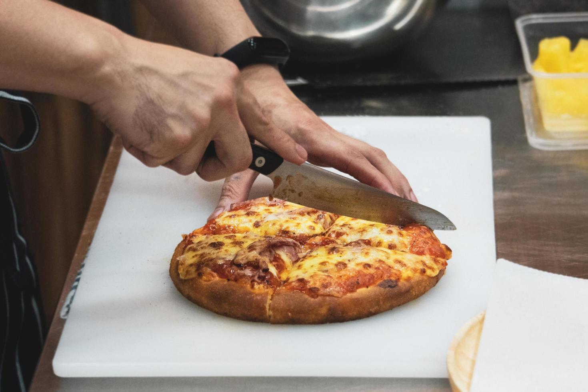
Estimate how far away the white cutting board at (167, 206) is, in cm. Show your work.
Opposite edges: (88, 250), (495, 250)
Actual span ≈ 36.2 cm
Span in pixels = 495 - 88 = 407 px
Focal length ≈ 1330 px
Depth = focal length * actual span / span in pixels = 1330 * 36.2 / 407 = 118.3 cm
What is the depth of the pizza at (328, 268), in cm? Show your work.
Opposite edges: (181, 240), (434, 286)
Actual span ≈ 22.9 cm
Span in pixels = sqrt((434 - 181)^2 + (286 - 240)^2) = 257 px
Depth = focal length * actual span / span in pixels = 1330 * 22.9 / 257 = 118.5 cm
